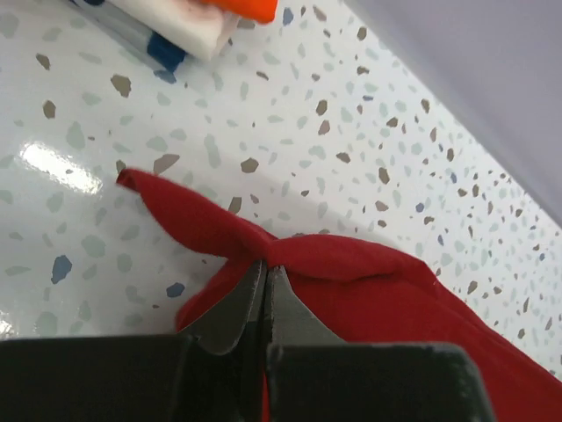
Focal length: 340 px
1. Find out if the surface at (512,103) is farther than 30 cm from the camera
Yes
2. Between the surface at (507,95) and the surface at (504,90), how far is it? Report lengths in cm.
0.9 cm
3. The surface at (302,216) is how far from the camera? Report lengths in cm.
36.2 cm
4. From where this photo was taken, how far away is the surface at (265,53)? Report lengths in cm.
35.3 cm
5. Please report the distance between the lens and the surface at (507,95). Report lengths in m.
0.455 m
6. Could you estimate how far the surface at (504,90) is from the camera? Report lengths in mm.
452 mm
